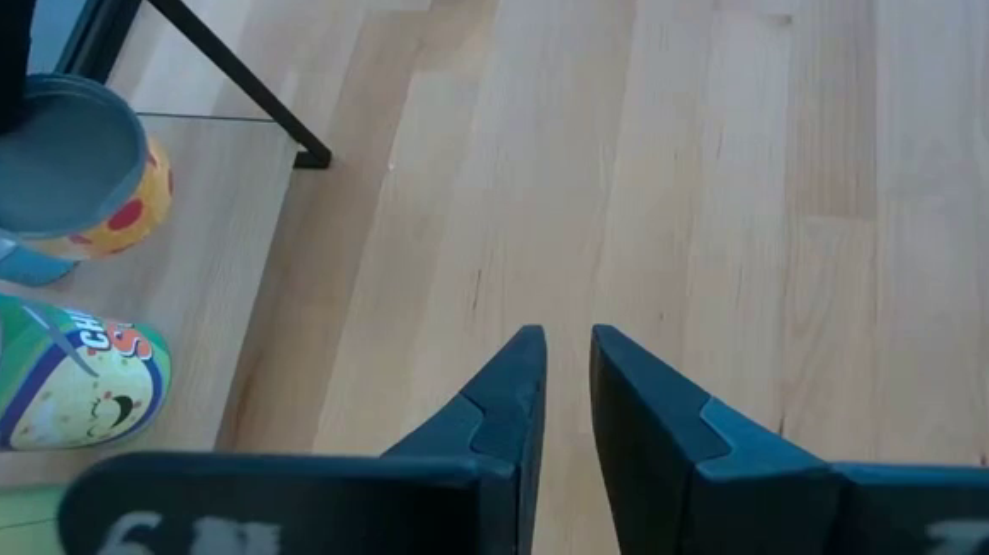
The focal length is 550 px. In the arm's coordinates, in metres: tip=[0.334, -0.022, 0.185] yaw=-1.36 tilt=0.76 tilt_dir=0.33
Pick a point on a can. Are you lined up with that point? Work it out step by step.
Can: pixel (68, 375)
Where the gripper would land if it went straight down: (578, 435)
Error right in the image ≈ -0.203 m
Error up in the image ≈ 0.016 m
Image right, in the arm's axes = (cos(yaw), sin(yaw)) = (cos(-1.36), sin(-1.36)) = (0.209, -0.978)
Image up, in the arm's axes = (-sin(yaw), cos(yaw)) = (0.978, 0.209)
Move = error right · image right + error up · image up = -0.203 · (0.209, -0.978) + 0.016 · (0.978, 0.209) = (-0.027, 0.202) m
New position = tip + move = (0.334, -0.022) + (-0.027, 0.202) = (0.307, 0.180) m
Distance to move = √((-0.027)² + 0.202²) = 0.204 m
Lined up (within 0.02 m)? 0.204 ≥ 0.02, so no
